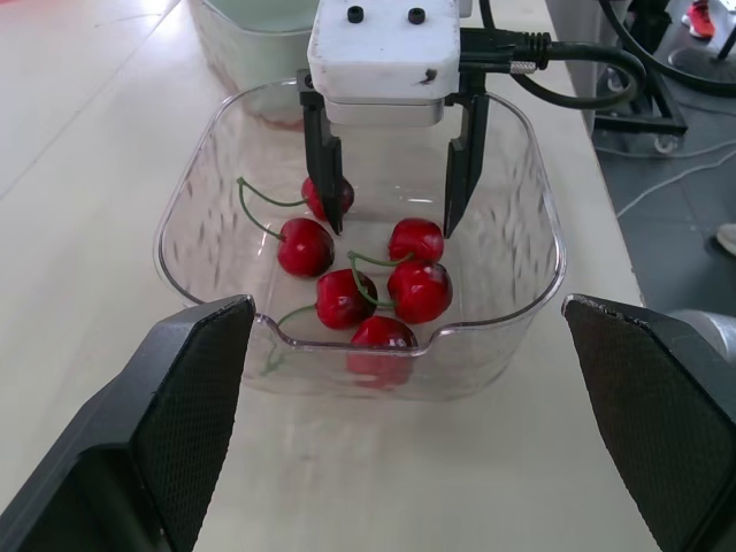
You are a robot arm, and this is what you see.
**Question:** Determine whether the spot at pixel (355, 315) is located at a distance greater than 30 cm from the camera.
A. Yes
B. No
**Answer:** B.

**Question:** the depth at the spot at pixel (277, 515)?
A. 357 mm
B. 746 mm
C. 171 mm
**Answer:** C.

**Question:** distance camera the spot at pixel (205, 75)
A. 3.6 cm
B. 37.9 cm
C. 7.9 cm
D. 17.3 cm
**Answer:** B.

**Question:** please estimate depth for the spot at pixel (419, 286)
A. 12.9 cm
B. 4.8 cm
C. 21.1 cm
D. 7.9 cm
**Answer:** C.

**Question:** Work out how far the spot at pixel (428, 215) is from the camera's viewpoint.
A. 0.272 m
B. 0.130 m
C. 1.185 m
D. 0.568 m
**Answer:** A.

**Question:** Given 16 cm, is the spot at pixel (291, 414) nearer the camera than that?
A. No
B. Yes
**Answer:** A.

